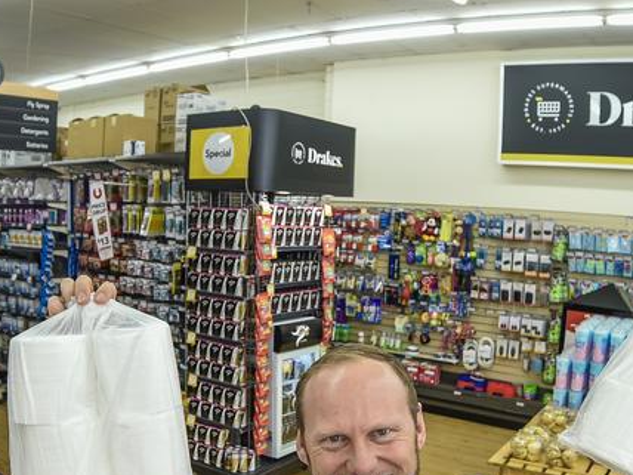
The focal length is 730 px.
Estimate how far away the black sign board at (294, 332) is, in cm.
593.0
